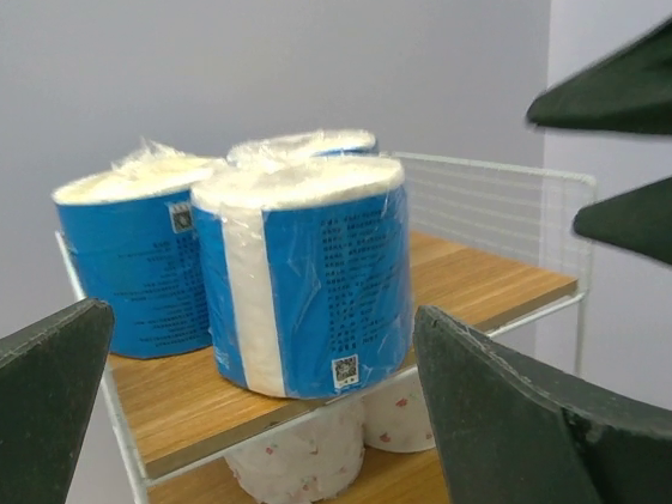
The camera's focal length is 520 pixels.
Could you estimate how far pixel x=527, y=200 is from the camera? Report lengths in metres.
0.736 m
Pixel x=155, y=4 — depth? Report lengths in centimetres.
43.5 cm
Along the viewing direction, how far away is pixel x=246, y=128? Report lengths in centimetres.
50.2 cm
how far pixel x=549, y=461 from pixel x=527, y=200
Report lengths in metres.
0.702 m
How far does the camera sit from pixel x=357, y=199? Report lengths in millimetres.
228 mm
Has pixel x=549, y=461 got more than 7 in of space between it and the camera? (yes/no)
no
